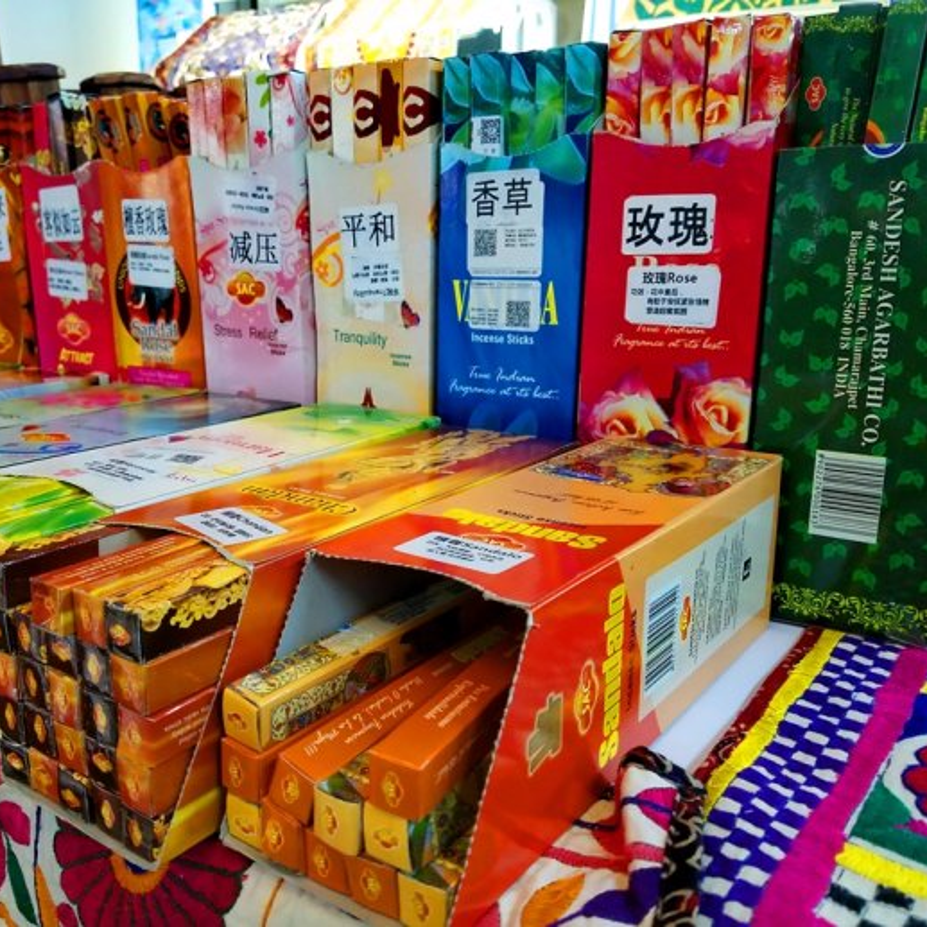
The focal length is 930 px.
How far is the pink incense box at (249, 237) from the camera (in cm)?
57.4
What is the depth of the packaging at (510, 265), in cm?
49.5
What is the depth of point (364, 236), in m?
0.49
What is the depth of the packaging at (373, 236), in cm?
53.4
